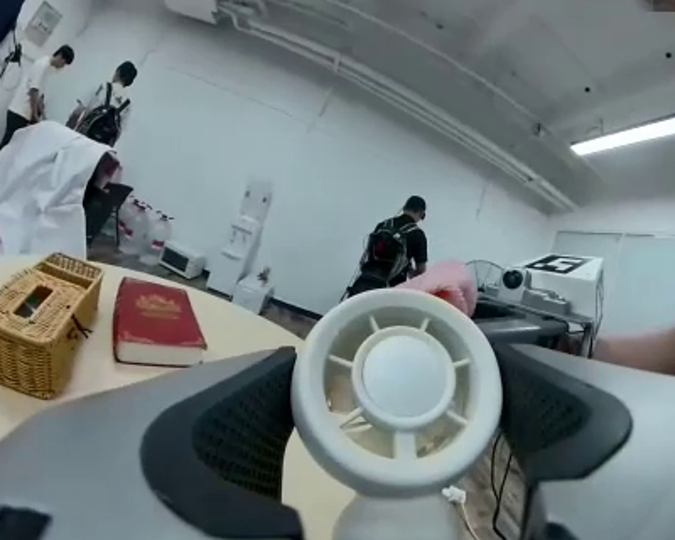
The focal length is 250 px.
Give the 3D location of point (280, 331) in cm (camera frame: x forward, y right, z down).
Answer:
(86.5, -18.8, 20.4)

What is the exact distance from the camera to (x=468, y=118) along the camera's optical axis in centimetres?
254.3

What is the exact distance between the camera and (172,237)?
2820mm

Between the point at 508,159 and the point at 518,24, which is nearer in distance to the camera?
the point at 518,24

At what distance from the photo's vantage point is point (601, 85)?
1.369 m

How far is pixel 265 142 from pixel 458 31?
2.595 metres

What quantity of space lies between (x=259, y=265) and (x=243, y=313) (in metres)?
2.187

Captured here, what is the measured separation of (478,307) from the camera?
189mm

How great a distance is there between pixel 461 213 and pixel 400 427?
351.2cm

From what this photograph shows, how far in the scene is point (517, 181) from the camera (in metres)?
3.076

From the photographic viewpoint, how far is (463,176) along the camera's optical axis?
3002 millimetres

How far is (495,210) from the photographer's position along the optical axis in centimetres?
311.2

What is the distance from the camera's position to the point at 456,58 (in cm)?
225.3

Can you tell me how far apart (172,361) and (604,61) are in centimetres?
367.8

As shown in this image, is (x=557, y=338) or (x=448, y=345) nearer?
(x=448, y=345)

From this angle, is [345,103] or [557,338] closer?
[557,338]

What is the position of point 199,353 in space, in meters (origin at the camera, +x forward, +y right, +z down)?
(0.519, -0.286, 0.177)

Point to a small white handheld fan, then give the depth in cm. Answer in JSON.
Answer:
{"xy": [397, 388], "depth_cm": 7.4}
